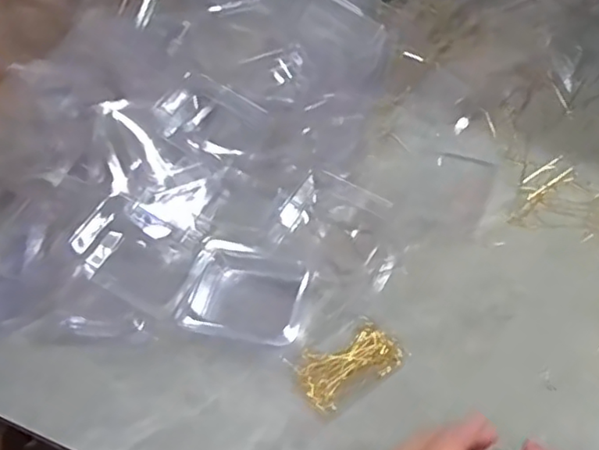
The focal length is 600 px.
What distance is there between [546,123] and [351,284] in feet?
0.732

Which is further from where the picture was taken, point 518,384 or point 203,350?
point 203,350

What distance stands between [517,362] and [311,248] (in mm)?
179

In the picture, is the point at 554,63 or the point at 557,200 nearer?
the point at 557,200

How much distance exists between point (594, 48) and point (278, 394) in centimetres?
42.2

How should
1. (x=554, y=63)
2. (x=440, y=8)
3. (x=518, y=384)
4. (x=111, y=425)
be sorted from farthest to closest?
(x=440, y=8) > (x=554, y=63) > (x=111, y=425) > (x=518, y=384)

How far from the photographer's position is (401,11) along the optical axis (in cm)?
59.9

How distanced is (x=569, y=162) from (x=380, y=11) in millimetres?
239

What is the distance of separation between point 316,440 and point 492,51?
1.265ft

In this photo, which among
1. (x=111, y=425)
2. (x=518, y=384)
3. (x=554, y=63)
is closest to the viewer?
(x=518, y=384)

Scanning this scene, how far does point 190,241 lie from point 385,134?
190 millimetres

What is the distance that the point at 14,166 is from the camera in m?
0.547

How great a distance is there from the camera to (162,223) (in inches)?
20.04

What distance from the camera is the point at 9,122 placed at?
554 mm

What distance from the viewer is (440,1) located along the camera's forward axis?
1.983ft

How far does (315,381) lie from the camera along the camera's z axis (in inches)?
16.01

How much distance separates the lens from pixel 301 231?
48.4 centimetres

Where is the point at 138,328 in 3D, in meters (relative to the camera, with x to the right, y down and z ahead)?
(-0.119, 0.079, 0.464)

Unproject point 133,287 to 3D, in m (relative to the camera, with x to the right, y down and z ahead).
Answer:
(-0.131, 0.051, 0.498)

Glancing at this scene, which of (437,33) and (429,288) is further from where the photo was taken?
(437,33)

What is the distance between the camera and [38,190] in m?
0.534

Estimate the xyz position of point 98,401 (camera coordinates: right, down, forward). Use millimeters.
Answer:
(-143, 128, 444)

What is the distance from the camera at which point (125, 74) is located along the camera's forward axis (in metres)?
0.565
